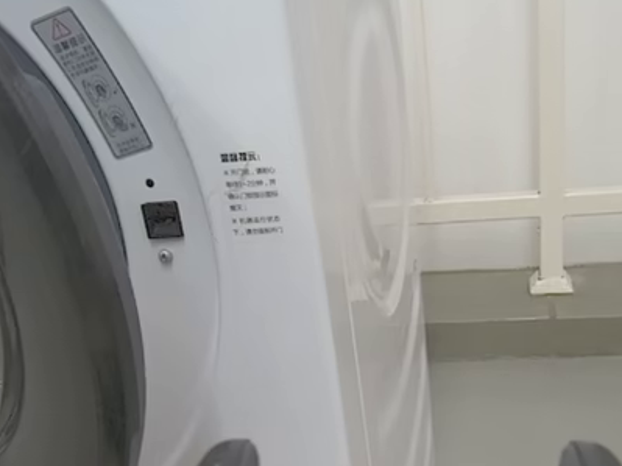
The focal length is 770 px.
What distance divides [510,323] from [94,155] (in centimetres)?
86.7

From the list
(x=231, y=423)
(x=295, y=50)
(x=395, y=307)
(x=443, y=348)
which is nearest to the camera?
(x=295, y=50)

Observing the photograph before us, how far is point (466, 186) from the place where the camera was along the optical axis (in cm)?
129.9

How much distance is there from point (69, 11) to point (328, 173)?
16.2cm

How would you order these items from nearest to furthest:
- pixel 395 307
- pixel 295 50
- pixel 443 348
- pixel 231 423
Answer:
pixel 295 50
pixel 231 423
pixel 395 307
pixel 443 348

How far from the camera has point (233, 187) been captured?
1.407 ft

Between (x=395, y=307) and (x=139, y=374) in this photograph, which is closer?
(x=139, y=374)

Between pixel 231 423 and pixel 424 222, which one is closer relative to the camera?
pixel 231 423

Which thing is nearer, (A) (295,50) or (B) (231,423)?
(A) (295,50)

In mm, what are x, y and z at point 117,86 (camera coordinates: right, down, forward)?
(-107, -79, 443)

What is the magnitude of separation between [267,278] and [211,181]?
0.062m

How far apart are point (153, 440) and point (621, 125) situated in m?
0.993

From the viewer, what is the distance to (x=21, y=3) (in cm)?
44.0

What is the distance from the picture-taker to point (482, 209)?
120.9 cm

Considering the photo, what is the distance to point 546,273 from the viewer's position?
1.222 metres

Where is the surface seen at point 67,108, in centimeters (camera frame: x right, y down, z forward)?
(-13.8, -6.9, 45.7)

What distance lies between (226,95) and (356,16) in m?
0.184

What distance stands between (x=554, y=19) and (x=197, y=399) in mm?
858

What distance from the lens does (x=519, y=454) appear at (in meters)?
0.929

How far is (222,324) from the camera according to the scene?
0.458 metres

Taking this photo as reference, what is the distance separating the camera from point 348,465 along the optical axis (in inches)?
18.46

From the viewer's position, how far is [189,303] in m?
0.476

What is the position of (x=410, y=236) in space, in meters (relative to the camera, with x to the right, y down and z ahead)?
(0.097, 0.004, 0.767)
